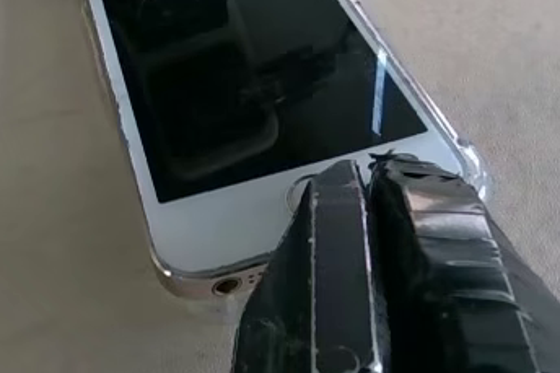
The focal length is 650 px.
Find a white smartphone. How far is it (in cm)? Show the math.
Pixel: (249, 72)
Edge pixels: (117, 113), (380, 40)
Span in pixels = √((380 - 117)² + (113 - 40)²) = 273 px
True span ≈ 6.0 cm
Distance = focal length · true span / span in pixels = 650 · 6.0 / 273 = 14.3 cm
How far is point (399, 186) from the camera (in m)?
0.080
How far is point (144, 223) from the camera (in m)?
0.112
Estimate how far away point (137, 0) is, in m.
0.149
